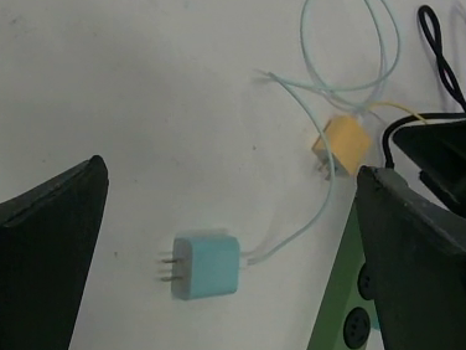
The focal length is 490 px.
### Dragging the yellow plug to the left in the image: toward the centre or away from the centre?
toward the centre

### Because of the yellow plug, which side of the frame is the risky lane, left or right?
right

### Suppose the picture were reflected as in a mirror. Where would the gripper sit relative to the green power strip, right or left?
right

